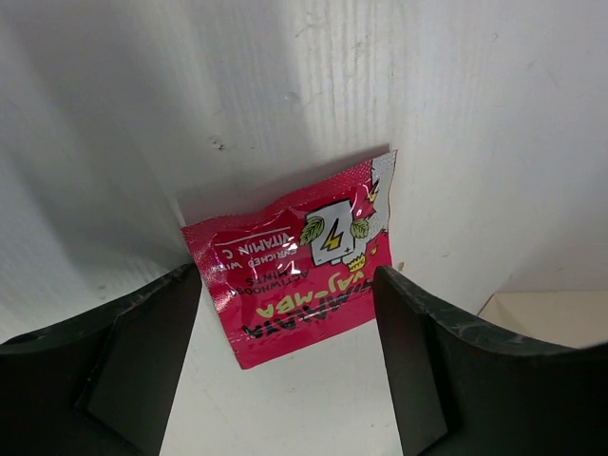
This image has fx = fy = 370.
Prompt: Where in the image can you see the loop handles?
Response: no loop handles in view

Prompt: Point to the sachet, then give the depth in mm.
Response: (299, 257), 155 mm

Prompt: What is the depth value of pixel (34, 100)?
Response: 99 mm

